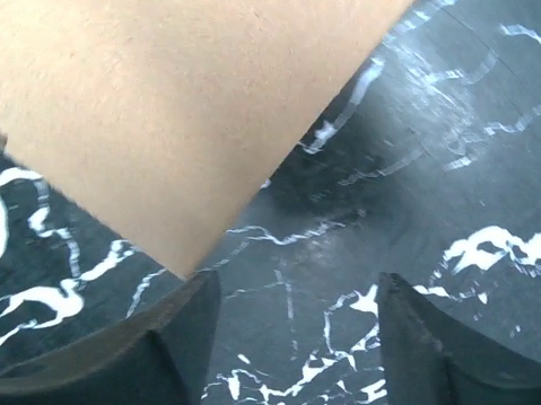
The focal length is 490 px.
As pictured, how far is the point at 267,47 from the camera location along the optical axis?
0.124 metres

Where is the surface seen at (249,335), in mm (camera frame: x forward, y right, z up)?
(218, -9, -60)

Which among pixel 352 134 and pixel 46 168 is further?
pixel 352 134

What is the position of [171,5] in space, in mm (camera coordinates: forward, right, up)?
(122, -23, 47)

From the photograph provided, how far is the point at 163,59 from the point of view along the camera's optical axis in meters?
0.126

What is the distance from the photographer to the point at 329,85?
0.130 meters

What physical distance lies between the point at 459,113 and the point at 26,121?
141 millimetres

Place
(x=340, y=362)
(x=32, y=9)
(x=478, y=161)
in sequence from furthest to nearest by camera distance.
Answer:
(x=340, y=362), (x=478, y=161), (x=32, y=9)

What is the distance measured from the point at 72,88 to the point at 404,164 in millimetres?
117

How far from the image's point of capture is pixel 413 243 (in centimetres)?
19.6

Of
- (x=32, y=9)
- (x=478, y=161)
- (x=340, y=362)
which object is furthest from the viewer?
(x=340, y=362)

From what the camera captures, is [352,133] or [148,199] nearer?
[148,199]

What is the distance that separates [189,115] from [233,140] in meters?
0.013

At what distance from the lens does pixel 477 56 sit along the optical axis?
172mm

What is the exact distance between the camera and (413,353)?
0.313ft

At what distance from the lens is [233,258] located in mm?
208

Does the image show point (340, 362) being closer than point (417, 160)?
No

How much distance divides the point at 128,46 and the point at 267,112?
37mm

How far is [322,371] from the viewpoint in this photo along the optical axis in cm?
21.9

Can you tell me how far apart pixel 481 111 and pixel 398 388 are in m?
0.111

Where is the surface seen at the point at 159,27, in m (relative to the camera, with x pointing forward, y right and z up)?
(0.124, -0.026, 0.042)

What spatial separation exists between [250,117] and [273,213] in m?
0.075

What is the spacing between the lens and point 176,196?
0.139 meters
